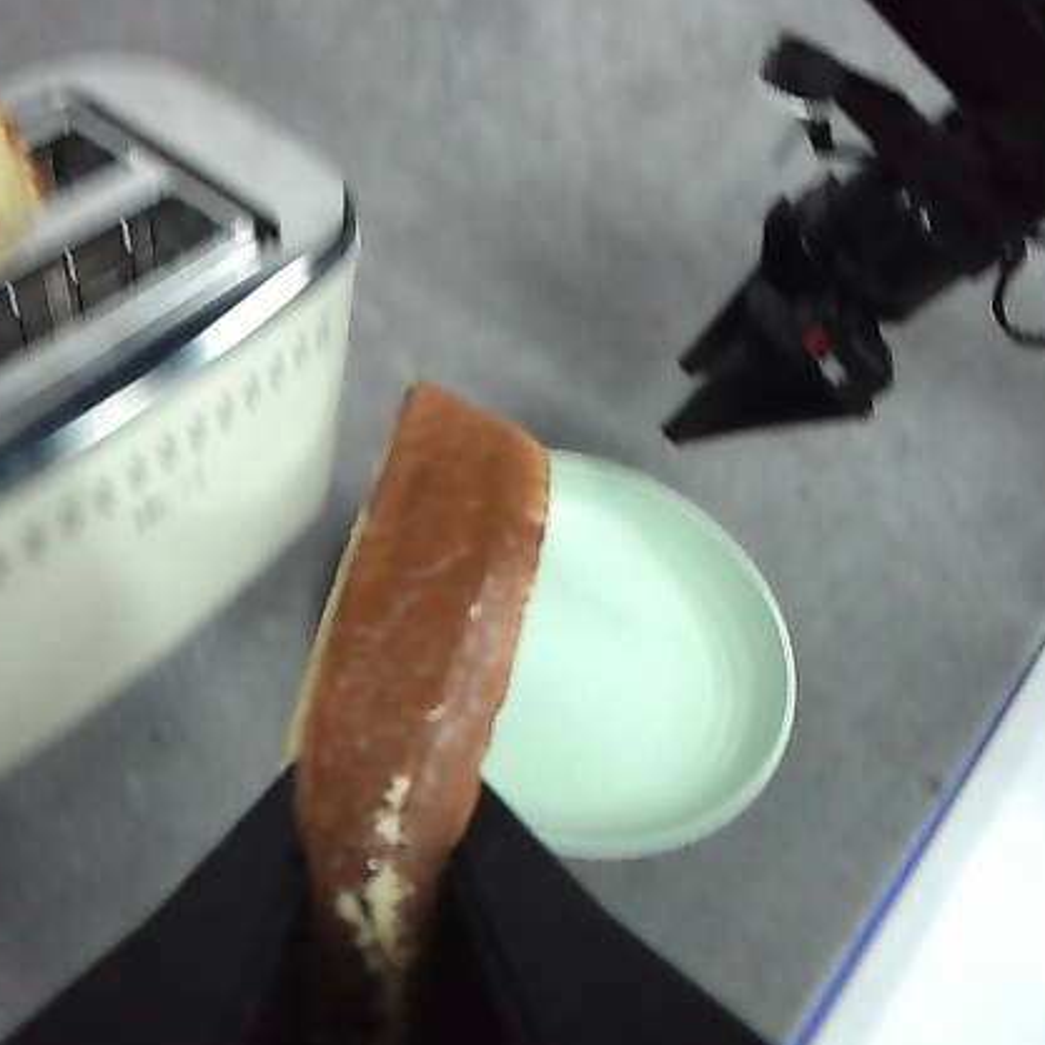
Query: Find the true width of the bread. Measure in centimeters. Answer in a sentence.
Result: That'd be about 1.6 centimetres.
